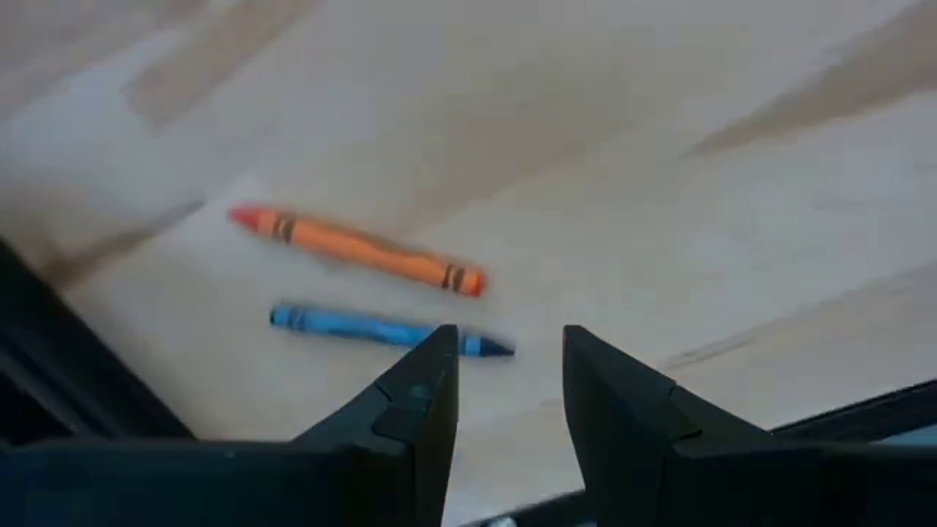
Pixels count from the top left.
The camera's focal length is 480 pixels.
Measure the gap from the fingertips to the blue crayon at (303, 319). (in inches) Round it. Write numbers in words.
four inches
